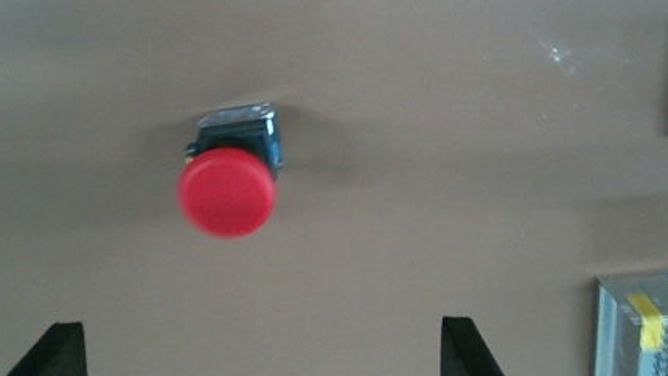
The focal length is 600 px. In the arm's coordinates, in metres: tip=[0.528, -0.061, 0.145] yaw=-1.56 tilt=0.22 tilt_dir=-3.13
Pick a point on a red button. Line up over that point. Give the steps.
Red button: pixel (226, 185)
Going straight down, the gripper lands at: (281, 162)
Error right in the picture ≈ -0.020 m
Error up in the picture ≈ 0.008 m, ignoring height (the point only appears below the landing spot because of the viewpoint)
Picture right, in the arm's axes = (cos(yaw), sin(yaw)) = (cos(-1.56), sin(-1.56)) = (0.011, -1.000)
Picture up, in the arm's axes = (-sin(yaw), cos(yaw)) = (1.000, 0.011)
Move = error right × picture right + error up × picture up = -0.020 × (0.011, -1.000) + 0.008 × (1.000, 0.011) = (0.008, 0.020) m
Goal = tip + move = (0.528, -0.061) + (0.008, 0.020) = (0.536, -0.041) m
Distance to move = √(0.008² + 0.020²) = 0.022 m
Lined up already (within 0.02 m)? 0.022 ≥ 0.02, so no
